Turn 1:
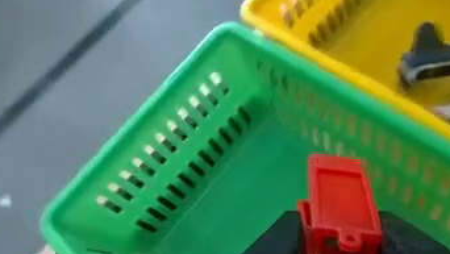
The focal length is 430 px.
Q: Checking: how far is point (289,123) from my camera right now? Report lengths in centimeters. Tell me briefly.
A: Estimated at 20.7 centimeters.
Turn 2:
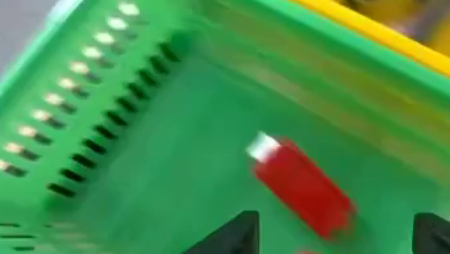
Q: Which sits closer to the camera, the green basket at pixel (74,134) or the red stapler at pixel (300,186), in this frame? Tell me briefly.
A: The closer one is the red stapler.
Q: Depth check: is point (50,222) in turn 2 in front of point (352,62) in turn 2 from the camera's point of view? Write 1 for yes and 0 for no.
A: 0
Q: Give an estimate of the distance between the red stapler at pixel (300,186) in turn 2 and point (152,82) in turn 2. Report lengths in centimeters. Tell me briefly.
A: Somewhere around 8.4 centimeters.
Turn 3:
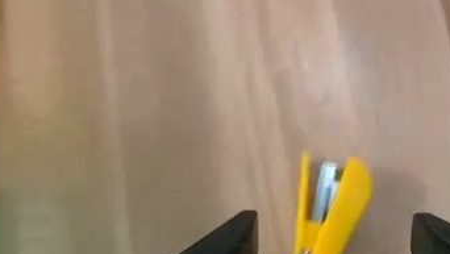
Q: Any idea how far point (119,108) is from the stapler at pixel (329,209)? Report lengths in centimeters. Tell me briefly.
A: Roughly 9.4 centimeters.
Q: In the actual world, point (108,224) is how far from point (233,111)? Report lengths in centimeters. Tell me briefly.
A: 6.5 centimeters
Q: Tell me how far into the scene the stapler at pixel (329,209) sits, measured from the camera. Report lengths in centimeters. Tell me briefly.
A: It's roughly 14.2 centimeters from the lens.
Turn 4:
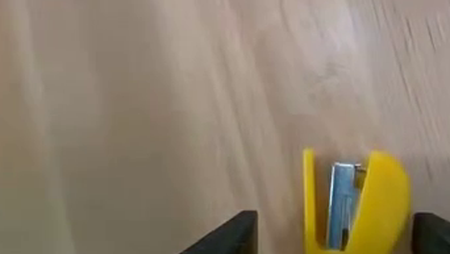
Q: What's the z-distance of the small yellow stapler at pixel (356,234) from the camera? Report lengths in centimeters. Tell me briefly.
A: 9.4 centimeters or so.
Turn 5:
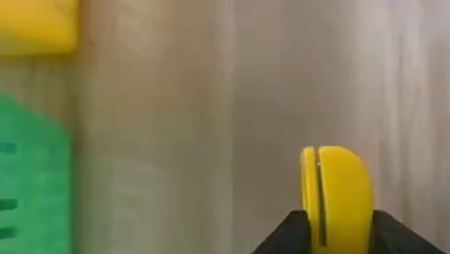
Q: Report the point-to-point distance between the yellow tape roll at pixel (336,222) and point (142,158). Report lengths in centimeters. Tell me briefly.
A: 7.6 centimeters or so.
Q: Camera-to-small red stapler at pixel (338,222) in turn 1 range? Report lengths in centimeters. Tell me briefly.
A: I'd estimate 9.4 centimeters.
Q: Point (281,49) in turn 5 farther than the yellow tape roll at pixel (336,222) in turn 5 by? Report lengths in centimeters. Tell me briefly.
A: Point (281,49) in turn 5 sits 4.7 centimeters further back.
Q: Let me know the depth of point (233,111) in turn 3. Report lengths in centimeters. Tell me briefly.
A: It's 17.4 centimeters away.
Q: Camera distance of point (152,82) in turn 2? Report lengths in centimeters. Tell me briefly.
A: About 19.3 centimeters from the camera.
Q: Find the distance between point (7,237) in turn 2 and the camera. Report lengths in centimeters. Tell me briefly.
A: Depth: 14.4 centimeters.
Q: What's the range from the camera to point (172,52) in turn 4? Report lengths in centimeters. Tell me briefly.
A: Depth: 13.3 centimeters.
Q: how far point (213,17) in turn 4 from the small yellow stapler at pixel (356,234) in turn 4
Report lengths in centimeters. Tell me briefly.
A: 7.6 centimeters or so.
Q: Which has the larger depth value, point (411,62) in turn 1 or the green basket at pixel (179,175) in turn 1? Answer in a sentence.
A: The green basket at pixel (179,175) in turn 1 is more distant.
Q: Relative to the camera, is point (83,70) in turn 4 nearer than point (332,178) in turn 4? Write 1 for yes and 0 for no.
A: 0
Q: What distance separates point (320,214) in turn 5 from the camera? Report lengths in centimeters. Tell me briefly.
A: The depth is 9.6 centimeters.
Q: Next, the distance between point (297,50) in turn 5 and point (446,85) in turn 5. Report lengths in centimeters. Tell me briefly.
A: It comes to 4.8 centimeters.
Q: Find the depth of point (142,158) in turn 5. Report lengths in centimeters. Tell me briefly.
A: Roughly 14.8 centimeters.
